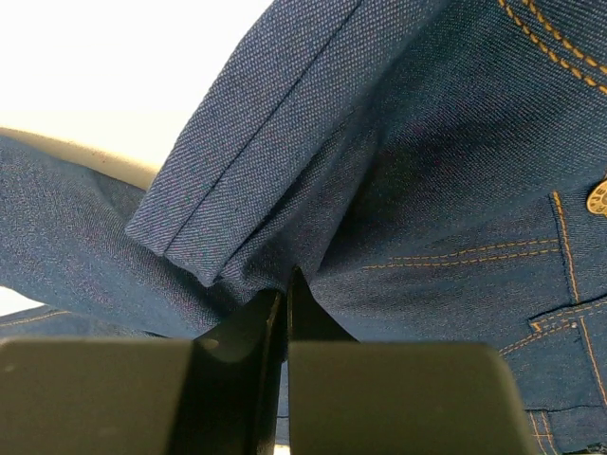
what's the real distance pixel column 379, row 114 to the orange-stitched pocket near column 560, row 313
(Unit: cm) approx. 15.2 cm
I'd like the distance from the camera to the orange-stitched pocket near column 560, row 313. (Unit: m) approx. 0.198 m
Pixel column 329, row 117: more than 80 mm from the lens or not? yes
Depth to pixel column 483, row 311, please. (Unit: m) approx. 0.206 m
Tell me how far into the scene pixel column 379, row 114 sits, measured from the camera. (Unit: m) approx. 0.140 m
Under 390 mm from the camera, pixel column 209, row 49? yes
